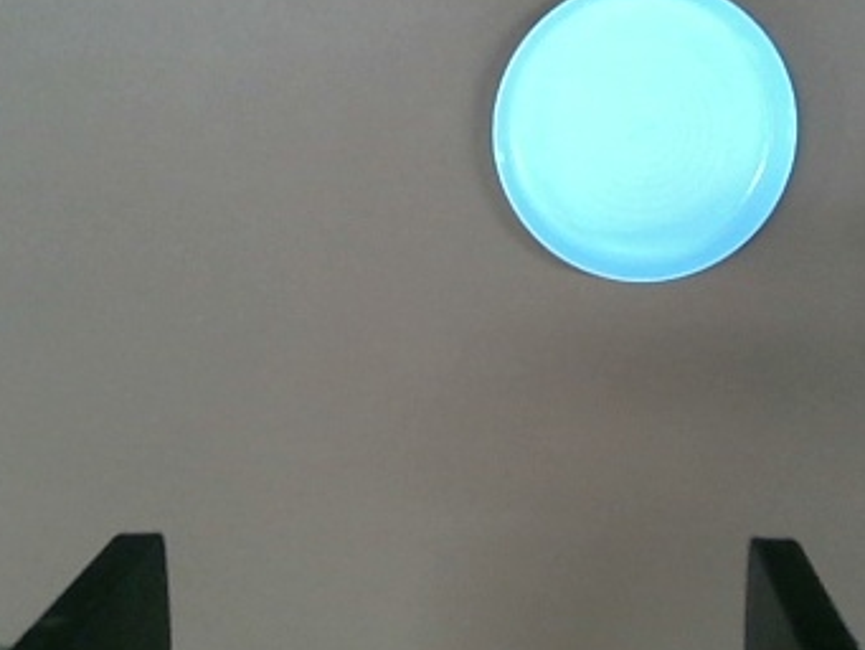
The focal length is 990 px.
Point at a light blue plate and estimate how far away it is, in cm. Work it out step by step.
Pixel: (648, 102)
Edges: (537, 238), (752, 22)
Span in the image = sqrt((752 - 537)^2 + (238 - 22)^2) = 305 px
Actual span ≈ 18.5 cm
Depth = focal length * actual span / span in the image = 990 * 18.5 / 305 = 60.0 cm
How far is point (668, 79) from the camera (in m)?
0.610
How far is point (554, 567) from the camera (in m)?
0.660
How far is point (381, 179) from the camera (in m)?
0.621
